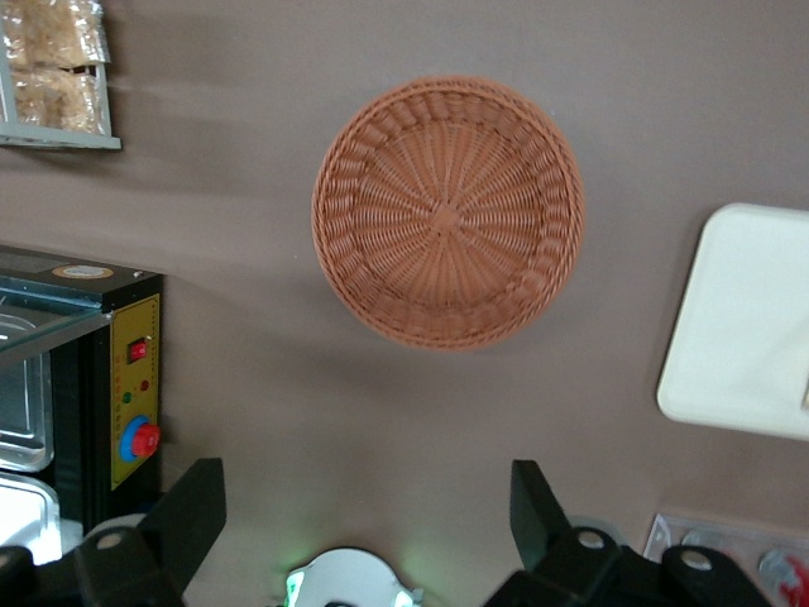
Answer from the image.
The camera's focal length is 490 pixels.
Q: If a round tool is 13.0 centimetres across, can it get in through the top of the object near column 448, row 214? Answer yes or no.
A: yes
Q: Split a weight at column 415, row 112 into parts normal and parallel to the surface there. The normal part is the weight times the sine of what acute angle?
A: 33 degrees
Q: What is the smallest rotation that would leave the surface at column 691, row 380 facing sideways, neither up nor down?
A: 89 degrees
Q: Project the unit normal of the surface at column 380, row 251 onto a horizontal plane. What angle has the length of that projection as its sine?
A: 2 degrees
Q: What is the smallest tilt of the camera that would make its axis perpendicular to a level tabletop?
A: 15 degrees
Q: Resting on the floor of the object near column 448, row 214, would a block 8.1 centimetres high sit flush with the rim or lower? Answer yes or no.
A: no
